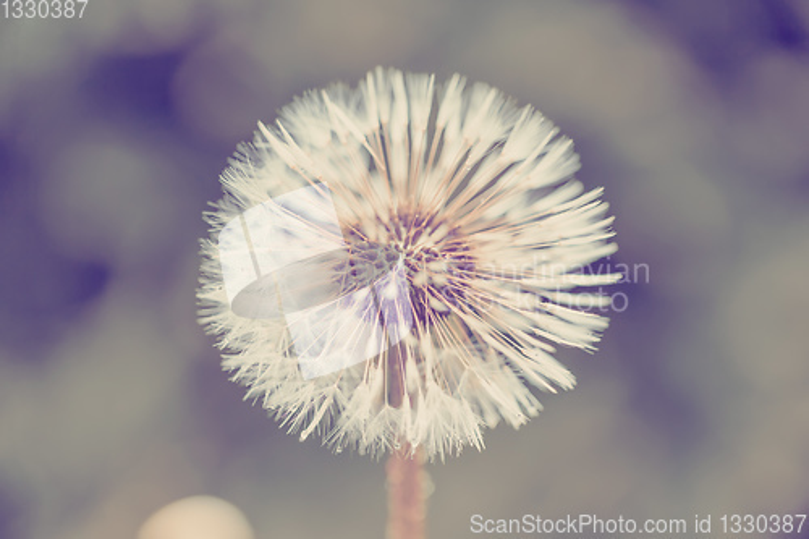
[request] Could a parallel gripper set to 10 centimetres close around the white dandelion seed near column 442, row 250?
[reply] Yep
